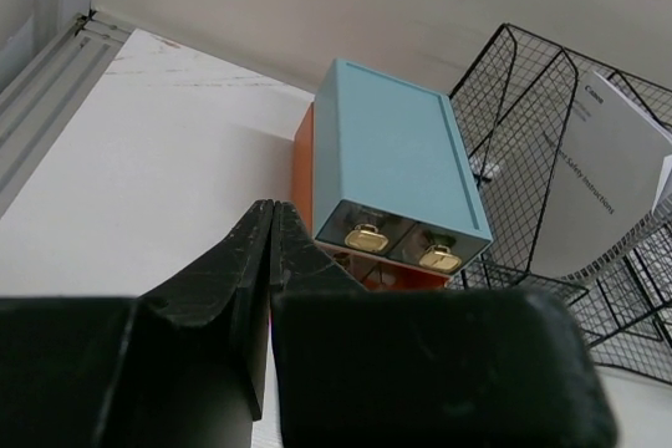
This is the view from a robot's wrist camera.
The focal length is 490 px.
the teal drawer box at [395, 188] how wide
A rough figure will do.
Answer: 18 centimetres
How far back from the lens is the teal drawer box at [395, 188]? A rough figure will do.
Answer: 47 centimetres
